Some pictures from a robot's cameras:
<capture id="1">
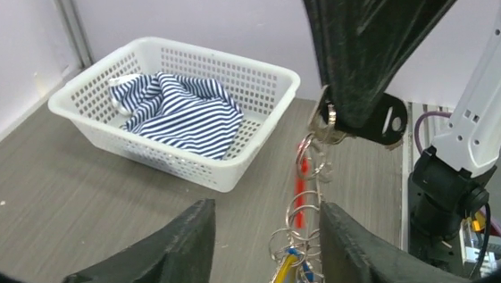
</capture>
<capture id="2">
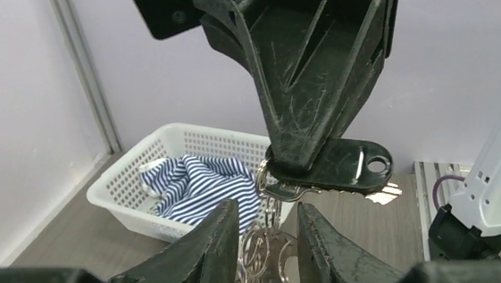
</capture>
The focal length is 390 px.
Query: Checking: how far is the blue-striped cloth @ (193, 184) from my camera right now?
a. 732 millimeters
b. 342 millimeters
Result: a
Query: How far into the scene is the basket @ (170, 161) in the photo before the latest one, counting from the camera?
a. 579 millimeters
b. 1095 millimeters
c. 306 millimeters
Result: a
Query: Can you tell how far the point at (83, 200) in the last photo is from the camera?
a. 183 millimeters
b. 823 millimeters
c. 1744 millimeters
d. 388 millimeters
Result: b
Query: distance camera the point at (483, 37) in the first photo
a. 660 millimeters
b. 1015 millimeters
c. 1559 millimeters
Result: a
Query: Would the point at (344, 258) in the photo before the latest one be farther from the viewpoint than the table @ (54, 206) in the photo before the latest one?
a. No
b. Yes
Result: a
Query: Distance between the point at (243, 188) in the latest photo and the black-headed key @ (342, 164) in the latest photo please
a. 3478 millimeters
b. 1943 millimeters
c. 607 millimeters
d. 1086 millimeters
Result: c
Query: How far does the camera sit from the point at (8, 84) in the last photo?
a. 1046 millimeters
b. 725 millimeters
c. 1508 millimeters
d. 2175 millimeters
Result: b
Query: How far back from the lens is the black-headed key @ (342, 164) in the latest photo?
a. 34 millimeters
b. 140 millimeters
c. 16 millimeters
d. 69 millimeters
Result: b
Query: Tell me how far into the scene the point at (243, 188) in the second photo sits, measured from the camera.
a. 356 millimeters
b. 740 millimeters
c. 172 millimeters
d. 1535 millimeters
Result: b
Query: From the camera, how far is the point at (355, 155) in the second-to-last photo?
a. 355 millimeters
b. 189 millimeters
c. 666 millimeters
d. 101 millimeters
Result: c
